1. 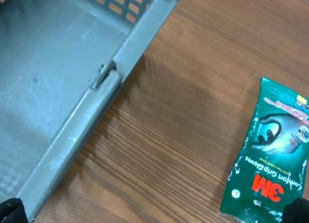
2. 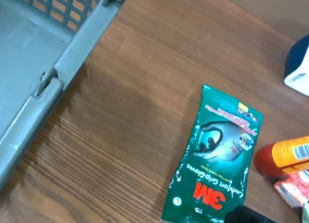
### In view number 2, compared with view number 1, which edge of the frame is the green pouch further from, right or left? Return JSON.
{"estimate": "right"}

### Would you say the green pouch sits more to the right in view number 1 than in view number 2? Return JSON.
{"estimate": "yes"}

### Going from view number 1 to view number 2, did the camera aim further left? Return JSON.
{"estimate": "no"}

